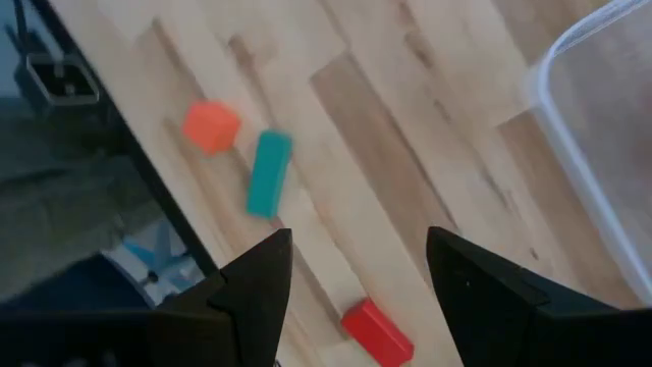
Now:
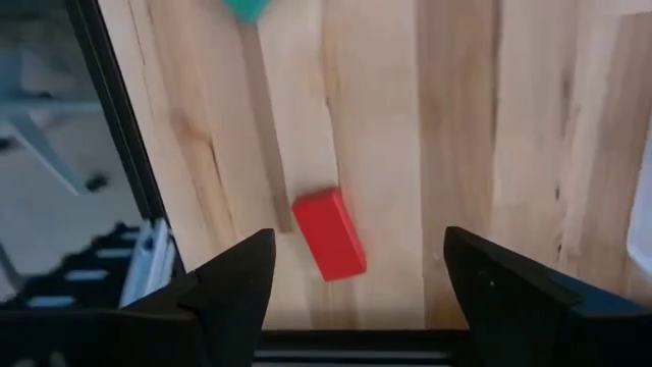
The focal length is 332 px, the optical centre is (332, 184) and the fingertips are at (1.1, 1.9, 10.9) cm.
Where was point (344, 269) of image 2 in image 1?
[396, 359]
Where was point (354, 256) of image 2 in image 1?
[398, 348]
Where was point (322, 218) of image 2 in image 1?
[364, 323]
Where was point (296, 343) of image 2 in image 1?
out of view
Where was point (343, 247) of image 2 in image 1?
[387, 342]
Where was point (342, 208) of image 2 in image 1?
[375, 312]
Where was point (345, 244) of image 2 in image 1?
[387, 339]
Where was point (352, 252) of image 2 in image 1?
[395, 345]
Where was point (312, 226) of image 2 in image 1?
[359, 332]
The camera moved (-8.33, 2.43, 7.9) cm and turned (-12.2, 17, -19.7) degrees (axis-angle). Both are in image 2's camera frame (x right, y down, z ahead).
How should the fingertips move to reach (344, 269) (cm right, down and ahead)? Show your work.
In image 1: (396, 359)
Lens distortion: small
With the camera's turn undone = (396, 359) rotated by (12.2, -17, 19.7) degrees = (250, 273)
Disparity in x = 250 − 344 = -94 px
Pixels from centre = 250 − 332 = -82 px
Depth = (focal length × move right − pixels from centre × move ahead) ÷ disparity = (332 × (-8.33) − (-82) × 7.9) ÷ (-94) = (-2765.56 − (-647.8)) ÷ (-94) = -2117.76 ÷ (-94) = 22.5 cm
Right of the camera = (x − centre x) × depth ÷ focal length = (344 − 332) × 22.5 ÷ 332 = 0.8 cm
Down from the camera = (y − centre y) × depth ÷ focal length = (269 − 184) × 22.5 ÷ 332 = 5.8 cm
Offset = (right, down, depth) − fingertips = (0.8, 5.8, 22.5) − (1.1, 1.9, 10.9) = (-0.3, 3.9, 11.6) cm
Between the fingers? no
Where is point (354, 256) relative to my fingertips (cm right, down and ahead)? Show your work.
In image 1: (398, 348)
Lens distortion: small
With the camera's turn undone = (398, 348) rotated by (12.2, -17, 19.7) degrees = (255, 264)
Disparity in x = 255 − 354 = -99 px
Pixels from centre = 255 − 332 = -77 px
Depth = (focal length × move right − pixels from centre × move ahead) ÷ disparity = (332 × (-8.33) − (-77) × 7.9) ÷ (-99) = (-2765.56 − (-608.3)) ÷ (-99) = -2157.26 ÷ (-99) = 21.8 cm
Right of the camera = (x − centre x) × depth ÷ focal length = (354 − 332) × 21.8 ÷ 332 = 1.4 cm
Down from the camera = (y − centre y) × depth ÷ focal length = (256 − 184) × 21.8 ÷ 332 = 4.7 cm
Offset = (right, down, depth) − fingertips = (1.4, 4.7, 21.8) − (1.1, 1.9, 10.9) = (0.3, 2.8, 10.9) cm
Between the fingers? no
